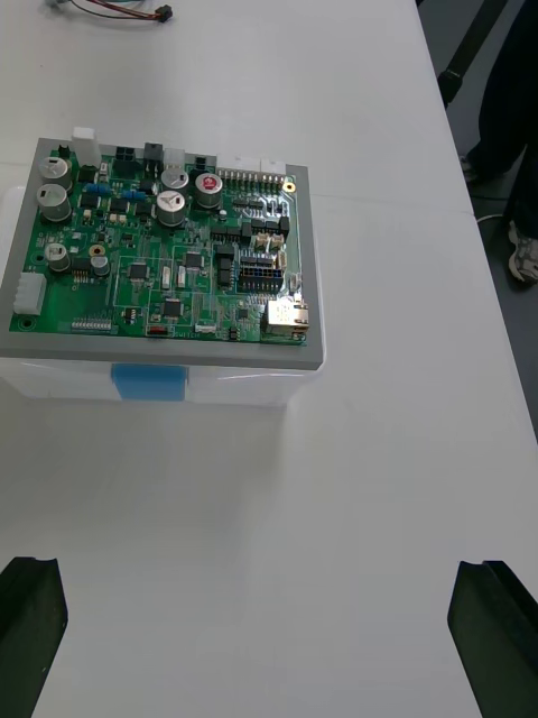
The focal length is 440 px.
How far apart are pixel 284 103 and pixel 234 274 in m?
0.41

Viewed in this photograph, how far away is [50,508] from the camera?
1.131 feet

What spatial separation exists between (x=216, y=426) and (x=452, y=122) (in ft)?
6.74

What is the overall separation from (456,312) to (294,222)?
0.864 feet

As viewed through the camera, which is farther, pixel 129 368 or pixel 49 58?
pixel 49 58

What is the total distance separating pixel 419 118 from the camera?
2.006 ft

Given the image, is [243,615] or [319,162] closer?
[243,615]

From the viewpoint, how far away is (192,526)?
13.99 inches

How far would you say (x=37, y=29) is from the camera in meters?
0.57

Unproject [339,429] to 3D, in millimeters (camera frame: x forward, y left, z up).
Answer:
(407, -70, -63)

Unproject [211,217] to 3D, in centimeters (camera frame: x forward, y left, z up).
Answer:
(29.6, 3.5, 9.6)

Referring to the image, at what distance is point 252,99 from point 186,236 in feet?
1.28

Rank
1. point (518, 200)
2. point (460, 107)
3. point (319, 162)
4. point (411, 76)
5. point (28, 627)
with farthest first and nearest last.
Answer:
point (460, 107) > point (518, 200) > point (411, 76) > point (319, 162) > point (28, 627)

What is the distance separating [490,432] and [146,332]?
34.7cm

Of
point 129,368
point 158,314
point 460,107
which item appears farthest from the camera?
point 460,107

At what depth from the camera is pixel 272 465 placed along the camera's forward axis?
38.5 centimetres

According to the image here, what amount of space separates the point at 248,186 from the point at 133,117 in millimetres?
311

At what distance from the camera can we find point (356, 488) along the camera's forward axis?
1.270 feet

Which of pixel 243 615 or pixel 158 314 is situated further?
pixel 243 615

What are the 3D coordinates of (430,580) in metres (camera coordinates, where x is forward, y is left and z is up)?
(0.364, -0.140, -0.183)

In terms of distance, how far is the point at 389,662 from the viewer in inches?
13.22

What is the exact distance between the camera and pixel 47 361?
0.28 m

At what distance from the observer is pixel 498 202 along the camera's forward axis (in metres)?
1.67
